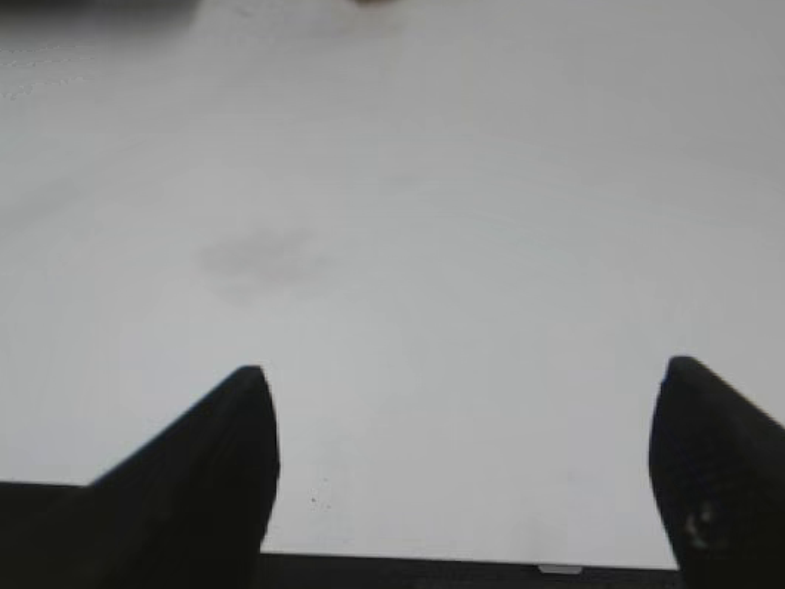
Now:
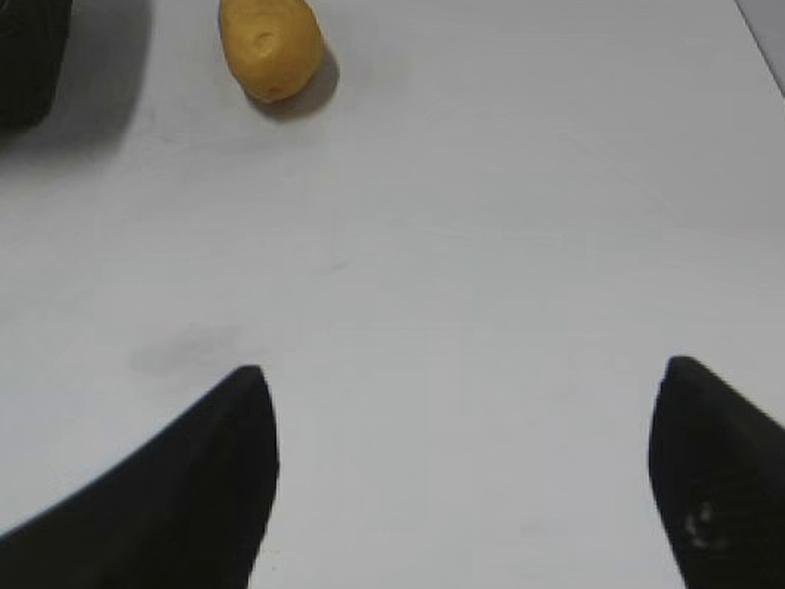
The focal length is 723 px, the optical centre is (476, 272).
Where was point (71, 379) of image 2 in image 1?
[143, 267]
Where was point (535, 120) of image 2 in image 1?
[638, 33]
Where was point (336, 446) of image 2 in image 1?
[393, 370]
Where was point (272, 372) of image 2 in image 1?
[337, 285]
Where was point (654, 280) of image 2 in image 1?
[738, 236]
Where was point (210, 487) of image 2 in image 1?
on the gripper
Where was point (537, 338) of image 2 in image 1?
[605, 284]
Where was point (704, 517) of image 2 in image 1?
on the gripper
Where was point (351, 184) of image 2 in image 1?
[431, 87]
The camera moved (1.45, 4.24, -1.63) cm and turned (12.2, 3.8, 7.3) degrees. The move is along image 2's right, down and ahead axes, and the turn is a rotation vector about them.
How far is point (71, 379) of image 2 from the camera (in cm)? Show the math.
In image 1: (143, 267)
Lens distortion: small
Without the rotation = (143, 267) rotated by (-12.2, -3.8, -7.3) degrees = (85, 474)
Disparity in y = 474 - 379 = 95 px
Pixels from centre = 474 - 272 = 202 px
Depth = (focal length × move down - pixels from centre × move ahead) / disparity = (723 × 4.24 - 202 × (-1.63)) / 95 = (3065.52 - (-329.26)) / 95 = 3394.78 / 95 = 35.7 cm
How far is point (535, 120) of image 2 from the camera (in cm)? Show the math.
In image 1: (638, 33)
Lens distortion: small
Without the rotation = (638, 33) rotated by (-12.2, -3.8, -7.3) degrees = (562, 182)
Disparity in y = 182 - 120 = 62 px
Pixels from centre = 182 - 272 = -90 px
Depth = (focal length × move down - pixels from centre × move ahead) / disparity = (723 × 4.24 - (-90) × (-1.63)) / 62 = (3065.52 - 146.7) / 62 = 2918.82 / 62 = 47.1 cm
